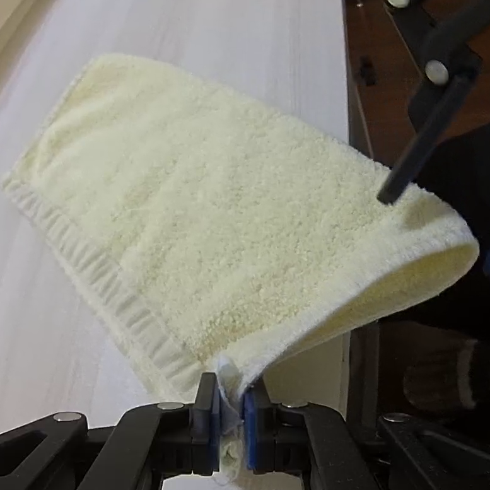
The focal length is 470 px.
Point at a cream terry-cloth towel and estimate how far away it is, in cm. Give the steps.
Location: (227, 238)
Edges: (89, 303), (325, 135)
Size in the image = sqrt((325 - 89)**2 + (303 - 135)**2) = 290 px
Actual size ~ 14.0 cm
Distance = focal length * actual size / size in the image = 470 * 14.0 / 290 = 22.7 cm
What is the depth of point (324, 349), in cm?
17.7
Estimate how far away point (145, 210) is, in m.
0.238
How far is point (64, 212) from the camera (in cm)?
26.7
